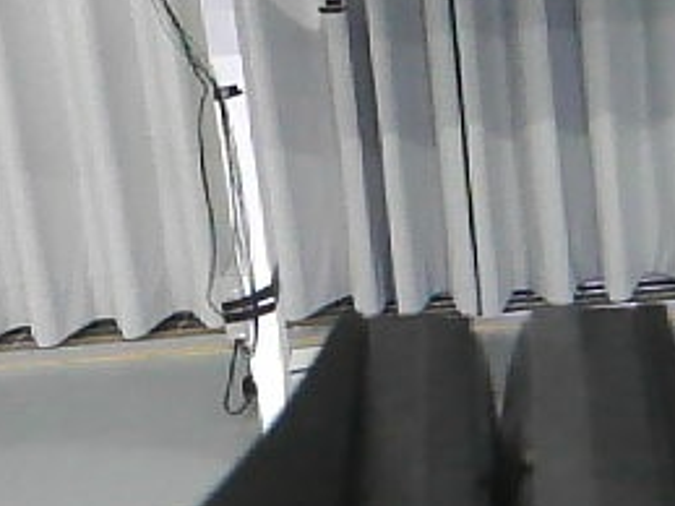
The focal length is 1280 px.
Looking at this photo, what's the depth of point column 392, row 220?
7.8 feet
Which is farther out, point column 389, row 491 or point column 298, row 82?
point column 298, row 82
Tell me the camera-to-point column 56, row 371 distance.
8.2 feet
